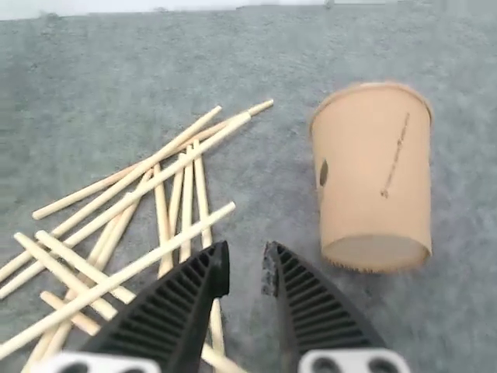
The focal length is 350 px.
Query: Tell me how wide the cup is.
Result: Maybe 5.8 cm.
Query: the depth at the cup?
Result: Looks like 16.7 cm.
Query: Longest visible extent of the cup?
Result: It measures roughly 9.8 cm.
